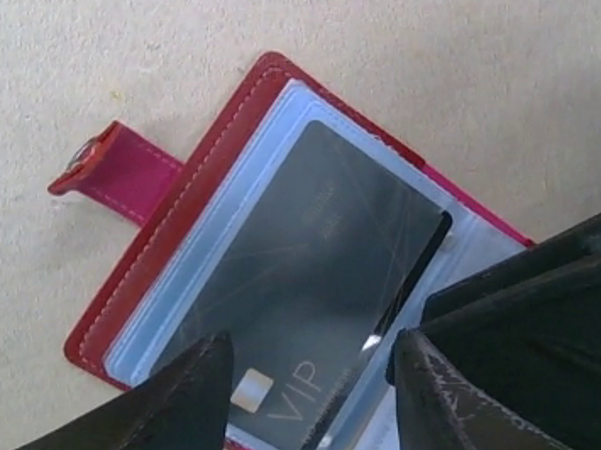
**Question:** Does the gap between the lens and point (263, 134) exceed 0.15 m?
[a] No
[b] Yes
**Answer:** b

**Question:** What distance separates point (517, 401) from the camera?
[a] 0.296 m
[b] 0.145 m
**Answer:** b

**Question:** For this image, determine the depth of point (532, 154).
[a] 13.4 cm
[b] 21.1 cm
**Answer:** b

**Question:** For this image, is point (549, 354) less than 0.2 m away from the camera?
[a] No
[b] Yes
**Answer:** b

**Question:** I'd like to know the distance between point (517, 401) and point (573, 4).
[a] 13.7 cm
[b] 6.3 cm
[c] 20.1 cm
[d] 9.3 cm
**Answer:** a

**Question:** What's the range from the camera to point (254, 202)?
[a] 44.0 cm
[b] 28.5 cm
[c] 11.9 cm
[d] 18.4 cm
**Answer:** d

